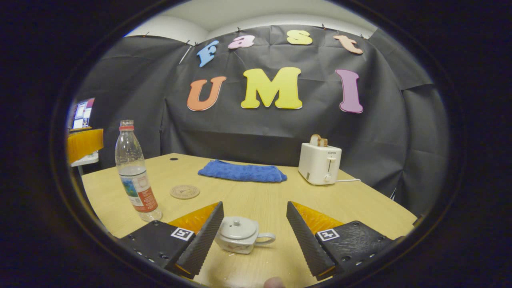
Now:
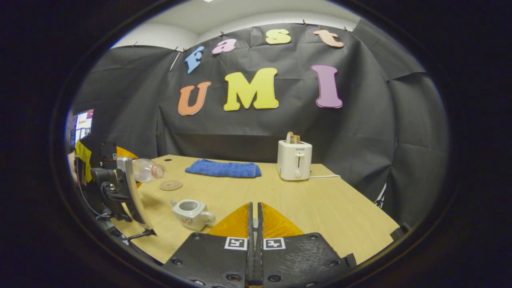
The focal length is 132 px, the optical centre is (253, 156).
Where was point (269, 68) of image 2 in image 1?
[292, 67]
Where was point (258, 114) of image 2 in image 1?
[279, 114]
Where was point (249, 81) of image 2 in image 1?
[271, 79]
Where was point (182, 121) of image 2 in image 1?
[191, 116]
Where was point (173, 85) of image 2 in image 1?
[183, 79]
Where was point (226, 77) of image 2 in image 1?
[245, 73]
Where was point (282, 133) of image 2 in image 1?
[304, 135]
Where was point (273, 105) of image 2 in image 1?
[296, 106]
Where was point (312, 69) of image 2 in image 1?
[336, 73]
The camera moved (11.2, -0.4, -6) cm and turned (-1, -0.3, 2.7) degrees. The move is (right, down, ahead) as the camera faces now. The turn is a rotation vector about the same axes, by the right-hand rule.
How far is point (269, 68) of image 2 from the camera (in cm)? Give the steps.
Same point in image 1: (292, 67)
Lens distortion: too large to triangulate
Depth ≈ 68.1 cm
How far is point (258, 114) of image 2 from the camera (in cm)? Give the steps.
Same point in image 1: (279, 114)
Lens distortion: too large to triangulate
Depth ≈ 77.7 cm
